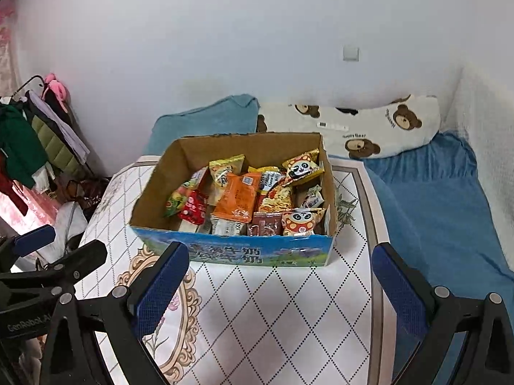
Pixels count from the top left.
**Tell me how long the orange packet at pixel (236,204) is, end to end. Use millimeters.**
89 mm.

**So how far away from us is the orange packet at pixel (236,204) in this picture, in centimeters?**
39.9 cm.

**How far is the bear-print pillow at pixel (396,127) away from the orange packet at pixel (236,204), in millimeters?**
946 mm.

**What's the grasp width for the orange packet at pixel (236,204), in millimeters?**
61 mm.

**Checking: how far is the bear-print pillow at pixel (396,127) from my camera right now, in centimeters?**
99.3 cm.

